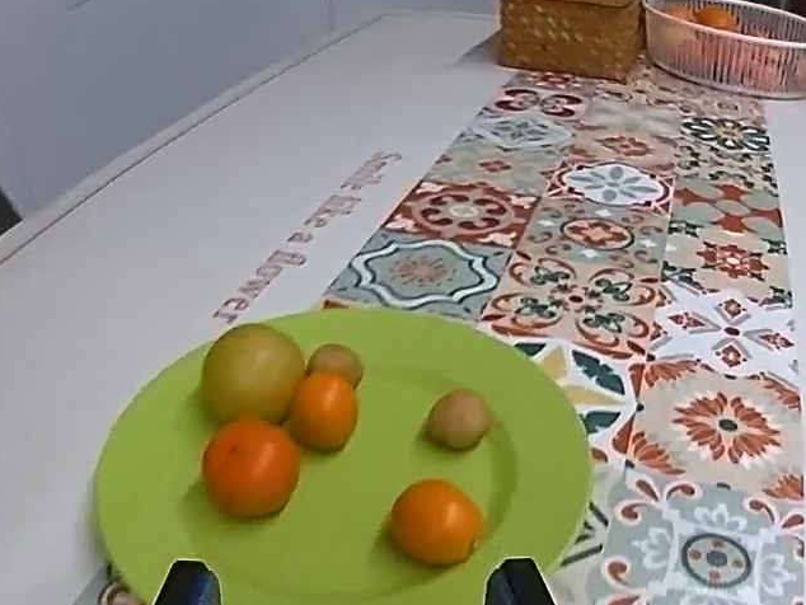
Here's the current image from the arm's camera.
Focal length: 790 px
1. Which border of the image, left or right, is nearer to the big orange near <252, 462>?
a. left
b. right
a
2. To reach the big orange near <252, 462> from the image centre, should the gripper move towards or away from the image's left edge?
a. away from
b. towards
b
